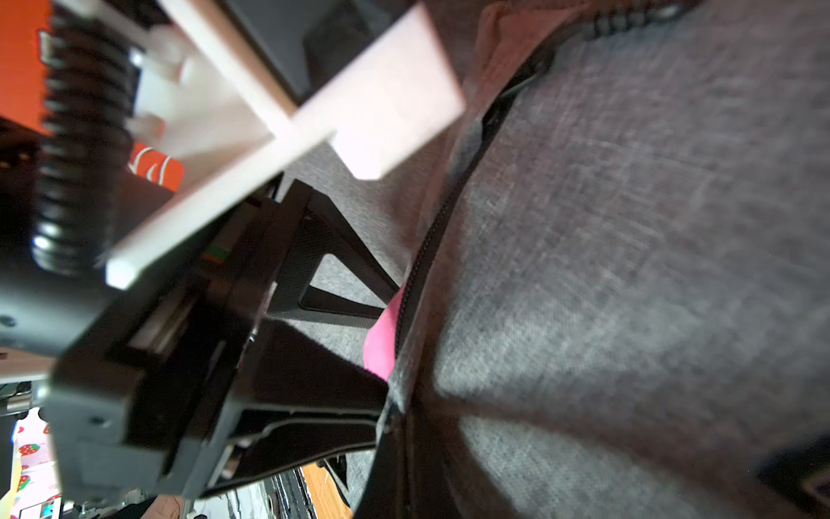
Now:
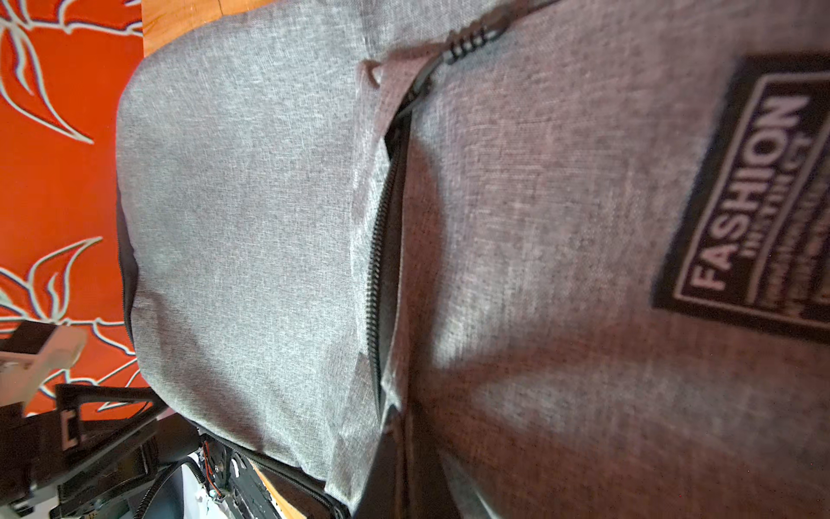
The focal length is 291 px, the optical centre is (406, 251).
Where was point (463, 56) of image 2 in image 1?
moved
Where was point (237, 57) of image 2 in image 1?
out of view
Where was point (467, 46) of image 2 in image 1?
moved
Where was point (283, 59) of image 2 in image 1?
out of view
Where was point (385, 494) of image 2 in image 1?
on the gripper
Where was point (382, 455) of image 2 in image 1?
on the gripper
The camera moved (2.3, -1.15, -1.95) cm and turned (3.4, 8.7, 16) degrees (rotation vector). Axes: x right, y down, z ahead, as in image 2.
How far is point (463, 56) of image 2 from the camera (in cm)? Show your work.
Same point in image 1: it moved, so can't triangulate
Depth ≈ 8.1 cm
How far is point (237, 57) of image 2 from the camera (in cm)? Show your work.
Same point in image 1: out of view, so can't triangulate
Depth ≈ 13.0 cm
